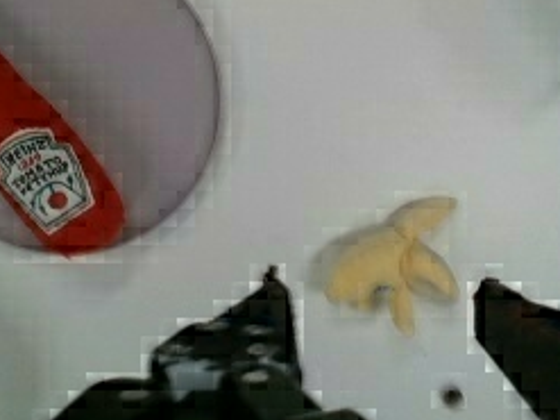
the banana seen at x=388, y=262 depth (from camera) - 54 cm
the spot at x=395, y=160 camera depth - 55 cm
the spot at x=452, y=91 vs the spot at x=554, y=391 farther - The spot at x=452, y=91
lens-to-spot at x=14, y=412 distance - 52 cm
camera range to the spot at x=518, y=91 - 55 cm
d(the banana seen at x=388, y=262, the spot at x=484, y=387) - 13 cm
